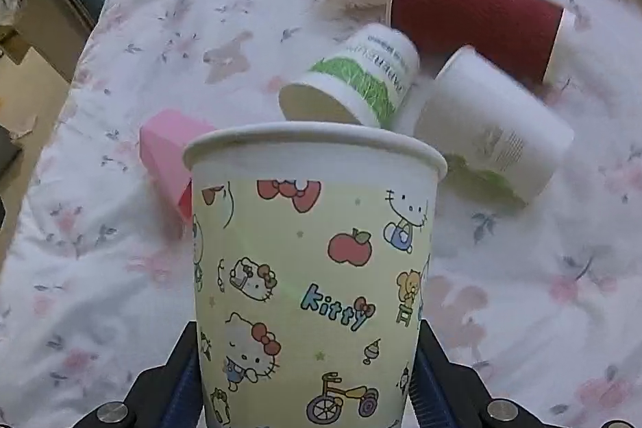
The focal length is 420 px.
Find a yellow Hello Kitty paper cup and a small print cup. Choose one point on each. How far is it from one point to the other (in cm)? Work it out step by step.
Yellow Hello Kitty paper cup: pixel (314, 220), depth ≈ 8.1 cm
Small print cup: pixel (486, 124), depth ≈ 20.3 cm
Offset in the image plane ≈ 10.5 cm
Depth offset = 20.3 - 8.1 = 12.2 cm
Straight-line distance = √(offset in the image plane² + depth offset²) = √(10.5² + 12.2²) = 16.1 cm
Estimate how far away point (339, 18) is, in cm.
35.7
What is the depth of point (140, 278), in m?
0.281
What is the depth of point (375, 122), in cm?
23.8
